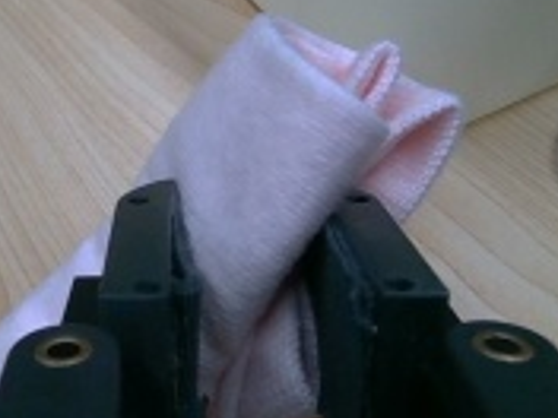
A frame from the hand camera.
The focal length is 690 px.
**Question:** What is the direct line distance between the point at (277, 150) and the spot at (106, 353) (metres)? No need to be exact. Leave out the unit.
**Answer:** 0.04

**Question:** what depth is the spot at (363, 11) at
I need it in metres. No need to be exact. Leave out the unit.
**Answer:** 0.20

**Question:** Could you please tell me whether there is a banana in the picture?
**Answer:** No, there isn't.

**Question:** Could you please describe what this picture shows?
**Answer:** A dark two-fingered gripper is holding a folded, pale pink piece of fabric above a light wood-grain surface.

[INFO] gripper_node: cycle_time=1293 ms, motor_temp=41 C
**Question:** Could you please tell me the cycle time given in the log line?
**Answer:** The cycle time in the log line is 1293 ms.

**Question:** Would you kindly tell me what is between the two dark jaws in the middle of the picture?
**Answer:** It is a folded piece of pale pink fabric.

